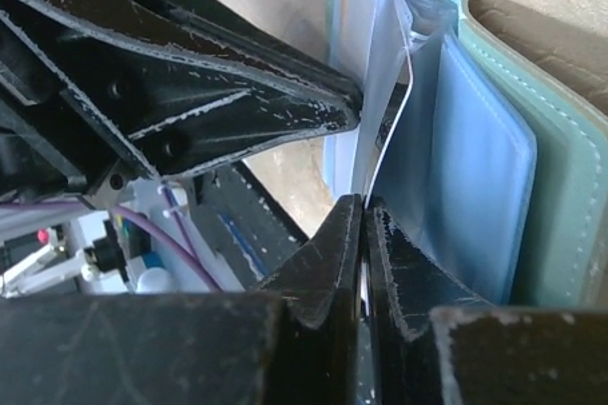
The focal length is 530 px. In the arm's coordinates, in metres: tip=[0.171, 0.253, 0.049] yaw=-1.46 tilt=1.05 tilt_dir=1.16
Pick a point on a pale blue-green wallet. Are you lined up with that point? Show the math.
Pale blue-green wallet: pixel (505, 173)
Spot straight below the gripper: (461, 173)
Error right in the picture ~ 0.039 m
Error up in the picture ~ 0.025 m
Picture right, in the arm's axes = (cos(yaw), sin(yaw)) = (cos(-1.46), sin(-1.46)) = (0.111, -0.994)
Picture up, in the arm's axes = (-sin(yaw), cos(yaw)) = (0.994, 0.111)
Move = error right * picture right + error up * picture up = 0.039 * (0.111, -0.994) + 0.025 * (0.994, 0.111) = (0.029, -0.036) m
Goal = tip + move = (0.171, 0.253) + (0.029, -0.036) = (0.200, 0.217) m
Length of the move = sqrt(0.029**2 + (-0.036)**2) = 0.046 m
Lined up (within 0.02 m)? 0.046 >= 0.02, so no
